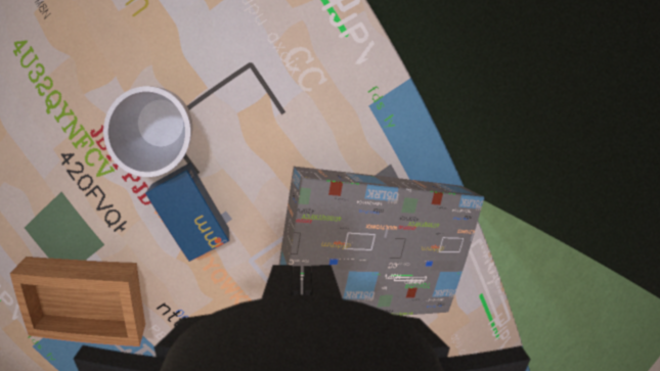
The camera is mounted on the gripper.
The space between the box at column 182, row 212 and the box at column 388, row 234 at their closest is 1.7 in.
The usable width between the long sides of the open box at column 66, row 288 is 1.8 in.
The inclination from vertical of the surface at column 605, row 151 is 0 deg.
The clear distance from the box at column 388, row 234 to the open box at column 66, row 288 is 4.6 in.
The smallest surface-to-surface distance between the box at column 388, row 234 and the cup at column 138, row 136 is 3.1 in.
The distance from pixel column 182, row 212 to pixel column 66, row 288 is 5.4 in.
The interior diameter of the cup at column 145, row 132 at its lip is 1.9 in.
